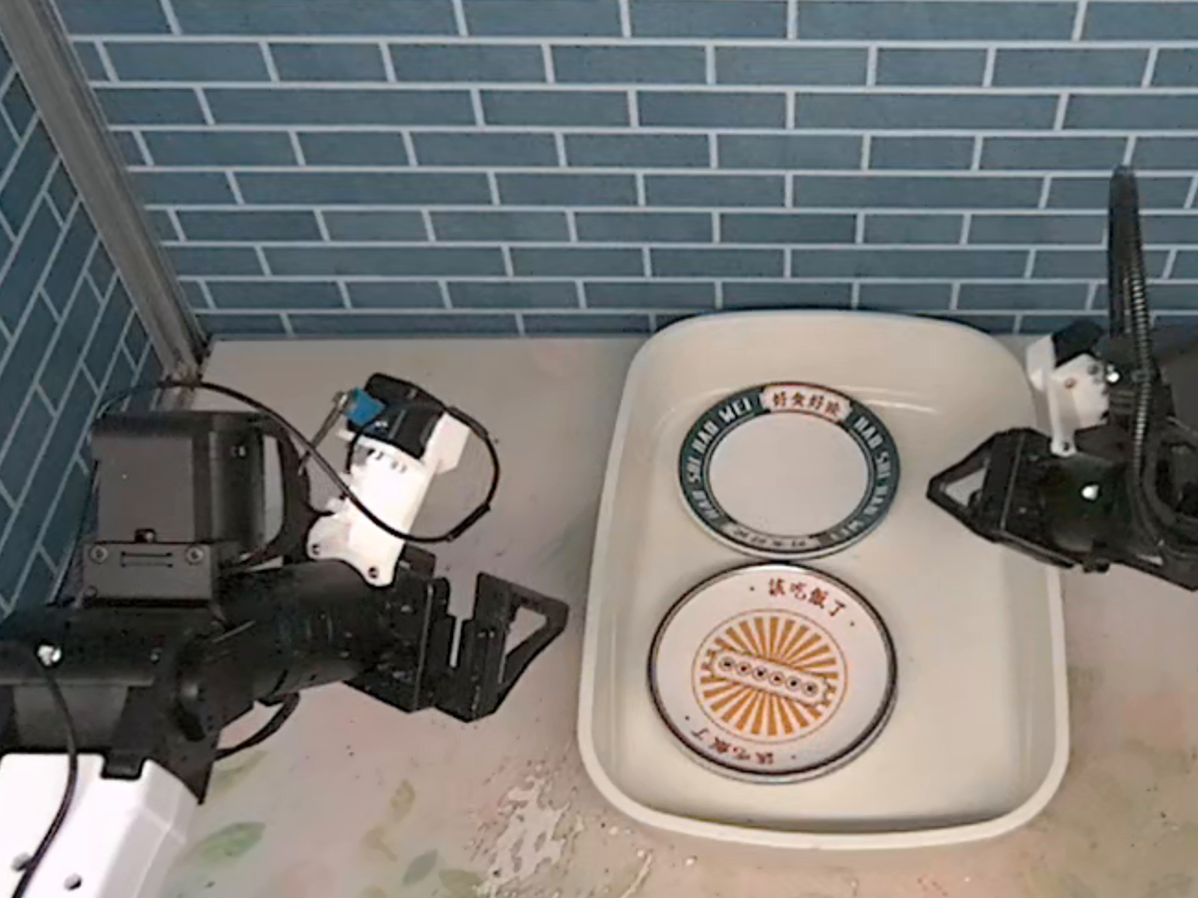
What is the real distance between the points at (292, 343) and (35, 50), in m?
0.33
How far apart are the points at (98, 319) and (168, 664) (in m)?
0.78
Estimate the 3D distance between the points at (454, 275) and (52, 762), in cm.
82.2
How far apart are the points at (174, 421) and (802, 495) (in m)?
0.62
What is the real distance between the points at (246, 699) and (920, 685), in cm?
56.8
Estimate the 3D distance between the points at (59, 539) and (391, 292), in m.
0.35
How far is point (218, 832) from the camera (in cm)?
93.3
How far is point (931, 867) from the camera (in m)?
0.92
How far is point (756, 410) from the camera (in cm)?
115.3
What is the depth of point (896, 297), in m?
1.25
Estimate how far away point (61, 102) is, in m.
1.05
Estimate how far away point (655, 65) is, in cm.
105.3
